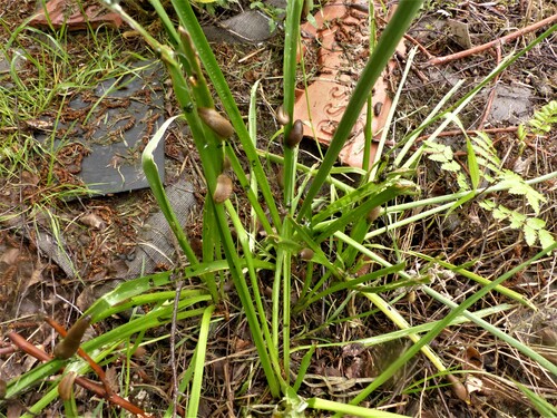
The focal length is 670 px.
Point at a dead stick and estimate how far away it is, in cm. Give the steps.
Position in the image: (470, 132)
Endpoints: (416, 139), (517, 127)
Apparent size = √((517 - 416)² + (139 - 127)²) = 102 px
Real size ≈ 20.0 cm
Distance = focal length · real size / apparent size = 670 · 20.0 / 102 = 131.4 cm
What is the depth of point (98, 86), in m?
1.36
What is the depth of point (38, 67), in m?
1.34
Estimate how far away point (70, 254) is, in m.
1.18
